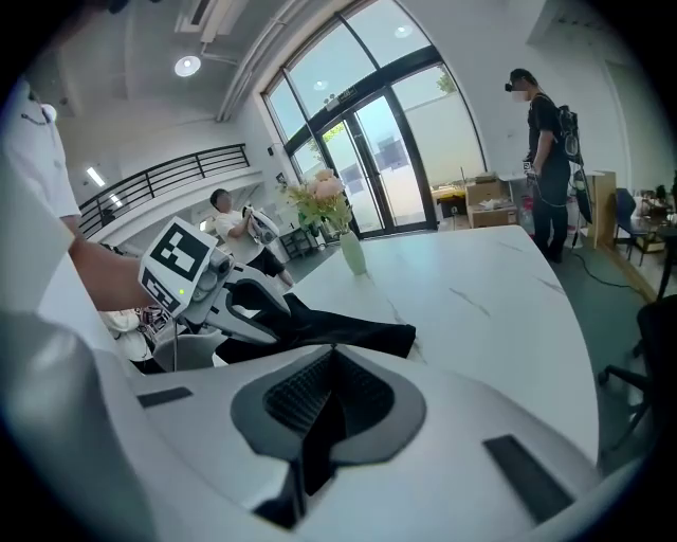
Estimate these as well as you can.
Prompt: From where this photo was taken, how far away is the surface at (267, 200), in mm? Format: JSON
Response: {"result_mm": 4304}

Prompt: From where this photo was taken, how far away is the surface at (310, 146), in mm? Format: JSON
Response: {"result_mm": 2958}

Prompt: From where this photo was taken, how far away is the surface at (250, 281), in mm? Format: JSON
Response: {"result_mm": 217}

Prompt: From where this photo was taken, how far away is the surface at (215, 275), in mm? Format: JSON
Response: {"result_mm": 169}

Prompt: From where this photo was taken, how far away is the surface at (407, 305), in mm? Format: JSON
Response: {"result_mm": 283}

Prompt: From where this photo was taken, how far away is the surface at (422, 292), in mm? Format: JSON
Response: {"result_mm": 294}

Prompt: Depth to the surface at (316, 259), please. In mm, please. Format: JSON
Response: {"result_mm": 3462}

